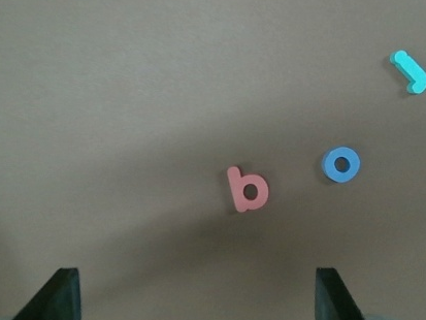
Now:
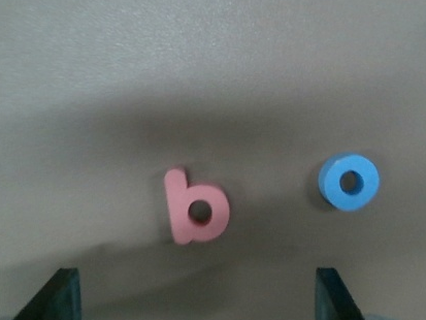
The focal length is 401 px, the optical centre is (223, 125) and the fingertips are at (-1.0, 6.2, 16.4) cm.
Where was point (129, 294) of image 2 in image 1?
[211, 247]
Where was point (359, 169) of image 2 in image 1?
[346, 155]
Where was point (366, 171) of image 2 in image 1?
[351, 156]
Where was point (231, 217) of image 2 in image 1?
[269, 193]
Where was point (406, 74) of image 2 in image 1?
[369, 93]
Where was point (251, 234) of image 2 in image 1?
[283, 203]
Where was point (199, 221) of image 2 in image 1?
[250, 197]
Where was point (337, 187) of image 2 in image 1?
[333, 168]
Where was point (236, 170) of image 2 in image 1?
[270, 164]
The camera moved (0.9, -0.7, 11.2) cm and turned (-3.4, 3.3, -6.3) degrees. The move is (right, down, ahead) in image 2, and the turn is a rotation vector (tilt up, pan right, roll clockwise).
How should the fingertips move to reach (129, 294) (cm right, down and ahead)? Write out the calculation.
Same point in image 1: (211, 247)
Lens distortion: small
Without the rotation = (211, 247) rotated by (3.4, -3.3, 6.3) degrees = (176, 219)
Parallax in y = 219 - 294 = -75 px
Pixels from centre = 219 - 125 = 94 px
Depth = (focal length · move down - pixels from centre · move ahead) / parallax = (401 · (-0.7) - 94 · 11.2) / (-75) = (-280.7 - 1052.8) / (-75) = -1333.5 / (-75) = 17.8 cm
Right of the camera = (x - centre x) · depth / focal length = (129 - 223) · 17.8 / 401 = -4.2 cm
Down from the camera = (y - centre y) · depth / focal length = (294 - 125) · 17.8 / 401 = 7.5 cm
Offset = (right, down, depth) - fingertips = (-4.2, 7.5, 17.8) - (-1.0, 6.2, 16.4) = (-3.2, 1.3, 1.4) cm
Between the fingers? maybe
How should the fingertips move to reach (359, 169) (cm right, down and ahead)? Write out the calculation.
Same point in image 1: (346, 155)
Lens distortion: small
Without the rotation = (346, 155) rotated by (3.4, -3.3, 6.3) degrees = (318, 143)
Parallax in x = 318 - 359 = -41 px
Pixels from centre = 318 - 223 = 95 px
Depth = (focal length · move right - pixels from centre · move ahead) / parallax = (401 · 0.9 - 95 · 11.2) / (-41) = (360.9 - 1064) / (-41) = -703.1 / (-41) = 17.1 cm
Right of the camera = (x - centre x) · depth / focal length = (359 - 223) · 17.1 / 401 = 5.8 cm
Down from the camera = (y - centre y) · depth / focal length = (169 - 125) · 17.1 / 401 = 1.9 cm
Offset = (right, down, depth) - fingertips = (5.8, 1.9, 17.1) - (-1.0, 6.2, 16.4) = (6.8, -4.3, 0.7) cm
Between the fingers? no
